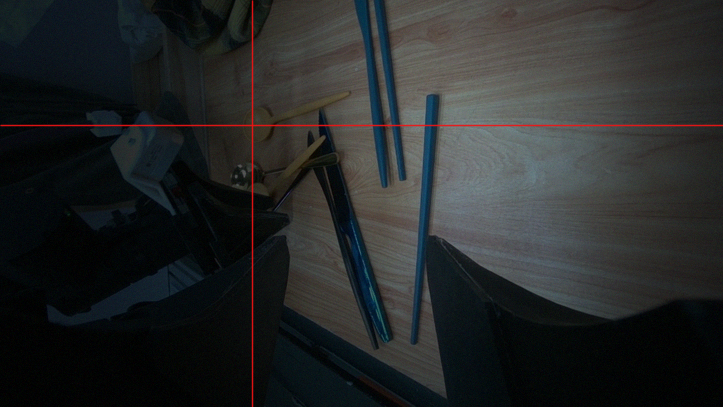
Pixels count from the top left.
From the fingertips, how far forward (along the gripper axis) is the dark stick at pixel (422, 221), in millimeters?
76 mm.
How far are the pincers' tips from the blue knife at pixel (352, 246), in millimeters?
179 mm.
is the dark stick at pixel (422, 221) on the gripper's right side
Yes.
